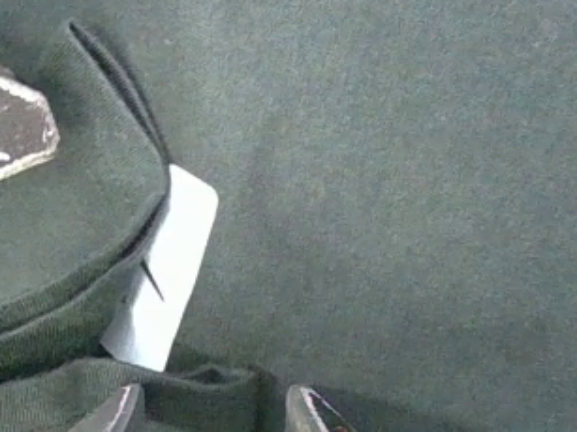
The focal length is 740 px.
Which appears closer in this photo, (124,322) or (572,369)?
(572,369)

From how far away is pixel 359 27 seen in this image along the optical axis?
13.8 cm

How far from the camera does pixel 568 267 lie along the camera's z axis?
12.5cm

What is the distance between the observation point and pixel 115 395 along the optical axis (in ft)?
0.438

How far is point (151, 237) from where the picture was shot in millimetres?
165

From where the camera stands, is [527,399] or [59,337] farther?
[59,337]

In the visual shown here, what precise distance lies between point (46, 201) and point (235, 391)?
2.75 inches

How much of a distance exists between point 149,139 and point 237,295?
3.9cm

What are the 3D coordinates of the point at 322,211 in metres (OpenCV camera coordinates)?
(0.006, -0.001, 0.145)

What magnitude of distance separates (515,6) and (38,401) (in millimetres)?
124

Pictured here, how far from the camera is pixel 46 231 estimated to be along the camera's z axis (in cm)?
18.1

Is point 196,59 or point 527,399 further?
point 196,59

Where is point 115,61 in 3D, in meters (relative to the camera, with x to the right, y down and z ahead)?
(-0.038, -0.034, 0.164)

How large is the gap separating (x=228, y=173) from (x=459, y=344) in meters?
0.057

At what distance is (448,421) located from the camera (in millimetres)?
137

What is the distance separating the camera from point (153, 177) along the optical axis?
0.163 metres

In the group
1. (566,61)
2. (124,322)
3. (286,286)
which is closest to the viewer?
(566,61)

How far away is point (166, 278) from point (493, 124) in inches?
3.01

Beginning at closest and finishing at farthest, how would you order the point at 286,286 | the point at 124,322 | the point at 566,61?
the point at 566,61 → the point at 286,286 → the point at 124,322

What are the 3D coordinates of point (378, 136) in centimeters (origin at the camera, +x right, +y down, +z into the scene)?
(1.6, -1.4, 13.8)

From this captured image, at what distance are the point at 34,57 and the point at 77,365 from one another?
0.243ft

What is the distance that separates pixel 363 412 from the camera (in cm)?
14.4

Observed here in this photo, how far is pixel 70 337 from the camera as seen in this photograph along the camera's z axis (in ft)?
0.532
